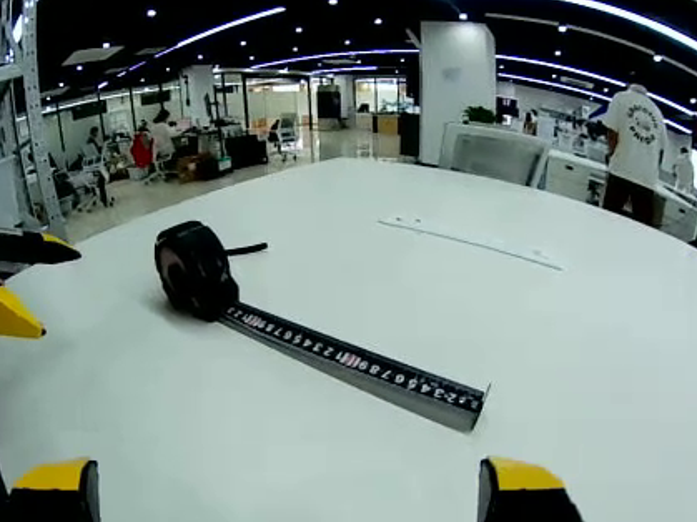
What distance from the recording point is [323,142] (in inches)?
224.16

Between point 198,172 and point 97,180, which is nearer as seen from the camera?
point 97,180

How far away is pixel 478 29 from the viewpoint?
453.4cm

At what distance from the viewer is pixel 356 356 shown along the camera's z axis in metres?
0.255

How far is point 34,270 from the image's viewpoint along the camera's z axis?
16.20 inches

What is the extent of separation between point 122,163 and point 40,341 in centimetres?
587.6

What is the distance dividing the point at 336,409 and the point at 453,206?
540mm

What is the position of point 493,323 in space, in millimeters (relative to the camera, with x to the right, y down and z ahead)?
(141, 56, 316)

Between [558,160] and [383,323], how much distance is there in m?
3.564

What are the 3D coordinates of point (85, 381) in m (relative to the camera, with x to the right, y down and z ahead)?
(-0.212, 0.095, 0.216)

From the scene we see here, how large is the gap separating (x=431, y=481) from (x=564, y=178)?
3.659 m

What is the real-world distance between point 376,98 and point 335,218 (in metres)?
6.039

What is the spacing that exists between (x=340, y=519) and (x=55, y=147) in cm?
673.2

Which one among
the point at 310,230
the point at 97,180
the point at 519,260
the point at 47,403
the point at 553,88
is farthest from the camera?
the point at 553,88

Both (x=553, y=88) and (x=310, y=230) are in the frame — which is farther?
(x=553, y=88)

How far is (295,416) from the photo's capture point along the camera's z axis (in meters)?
0.212

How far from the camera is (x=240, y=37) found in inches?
200.33

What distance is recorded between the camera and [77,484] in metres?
0.061

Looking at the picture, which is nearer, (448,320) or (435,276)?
(448,320)

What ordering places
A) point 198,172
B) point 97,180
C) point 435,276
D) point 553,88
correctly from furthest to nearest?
point 553,88
point 198,172
point 97,180
point 435,276

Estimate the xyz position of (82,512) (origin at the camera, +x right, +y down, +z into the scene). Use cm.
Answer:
(-6.5, 6.3, 5.2)

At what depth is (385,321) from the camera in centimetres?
31.4

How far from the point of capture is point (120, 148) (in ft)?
15.809
